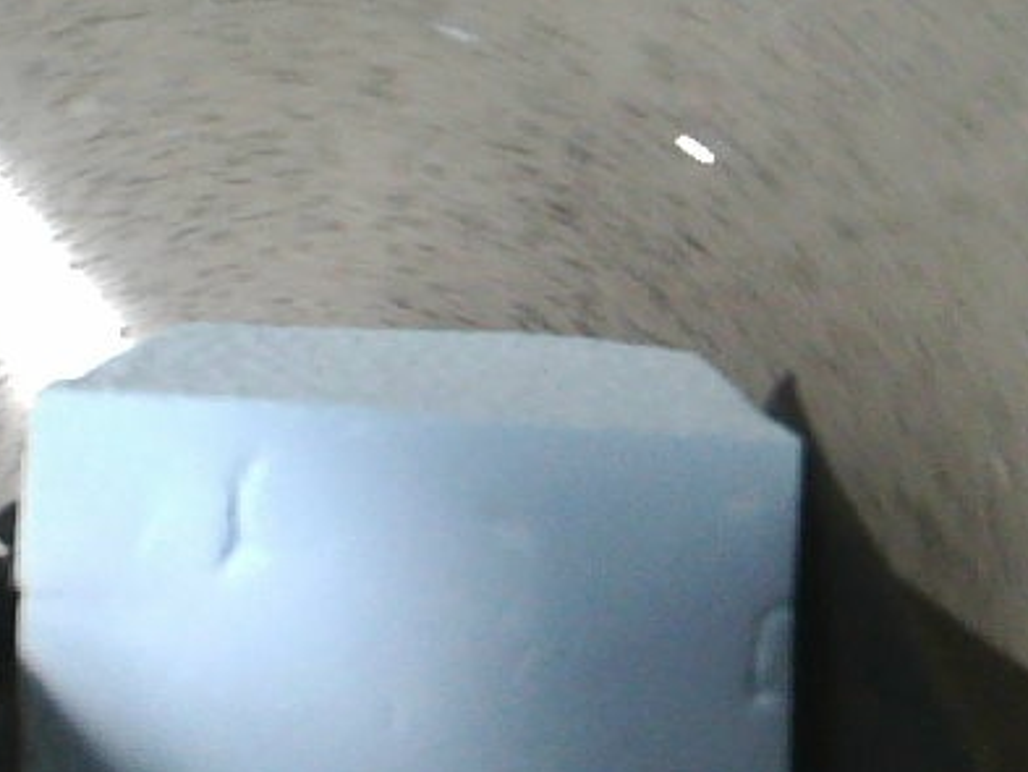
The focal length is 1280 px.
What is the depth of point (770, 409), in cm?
25.0
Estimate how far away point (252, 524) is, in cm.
9.7
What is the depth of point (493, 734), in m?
0.10
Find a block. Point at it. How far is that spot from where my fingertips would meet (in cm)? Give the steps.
Where the fingertips would meet: at (401, 587), depth ≈ 11.7 cm
Block: at (396, 611), depth ≈ 9.7 cm
Forward = object depth - fingertip depth = 9.7 - 11.7 = -2.0 cm
Right of the fingertips ≈ -0.1 cm
Down from the fingertips ≈ -0.4 cm
Distance = sqrt(forward^2 + right^2 + down^2) = sqrt((-2.0)^2 + (-0.1)^2 + (-0.4)^2) = 2.0 cm
